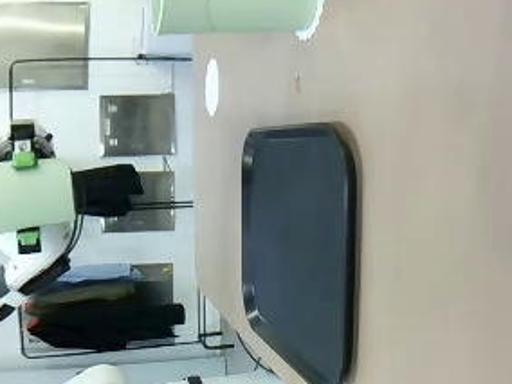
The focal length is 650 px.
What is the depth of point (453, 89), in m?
0.411
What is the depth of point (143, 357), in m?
4.575
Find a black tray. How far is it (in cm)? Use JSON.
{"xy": [300, 175], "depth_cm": 68.4}
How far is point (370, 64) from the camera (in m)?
0.521
